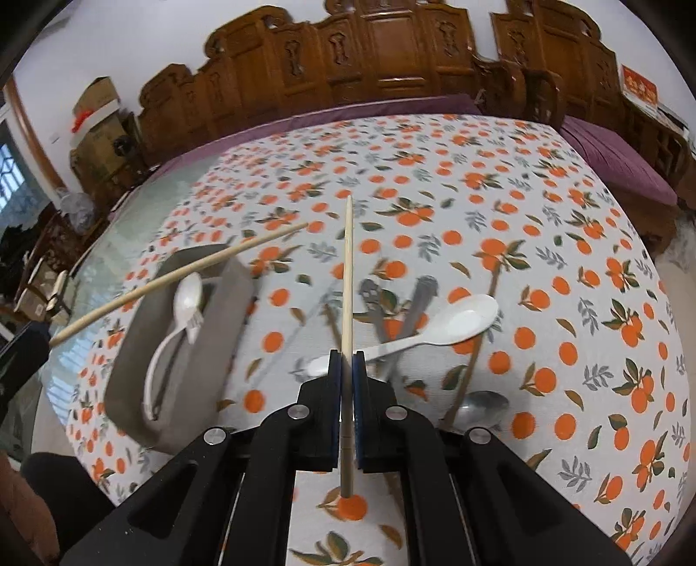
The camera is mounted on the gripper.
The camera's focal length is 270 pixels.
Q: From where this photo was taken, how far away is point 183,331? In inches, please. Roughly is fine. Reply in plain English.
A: Measured from the camera, point 183,331 is 10 inches away.
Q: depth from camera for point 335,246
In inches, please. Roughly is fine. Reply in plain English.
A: From the viewpoint of this photo, point 335,246 is 11 inches away.
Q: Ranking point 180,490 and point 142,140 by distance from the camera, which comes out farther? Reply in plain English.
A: Of point 180,490 and point 142,140, the one farther from the camera is point 142,140.
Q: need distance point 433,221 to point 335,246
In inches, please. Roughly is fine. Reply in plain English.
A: The real-world distance between point 433,221 and point 335,246 is approximately 4 inches.
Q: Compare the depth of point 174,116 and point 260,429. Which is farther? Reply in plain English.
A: Of point 174,116 and point 260,429, the one farther from the camera is point 174,116.
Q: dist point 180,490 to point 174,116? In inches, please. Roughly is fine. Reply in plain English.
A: Point 174,116 lies at a distance from point 180,490 of about 76 inches.
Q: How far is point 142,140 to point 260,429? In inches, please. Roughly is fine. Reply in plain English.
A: The segment joining point 142,140 and point 260,429 has a length of 89 inches.
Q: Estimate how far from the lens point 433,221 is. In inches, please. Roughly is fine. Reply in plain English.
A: Along the camera's viewing axis, point 433,221 is 11 inches out.
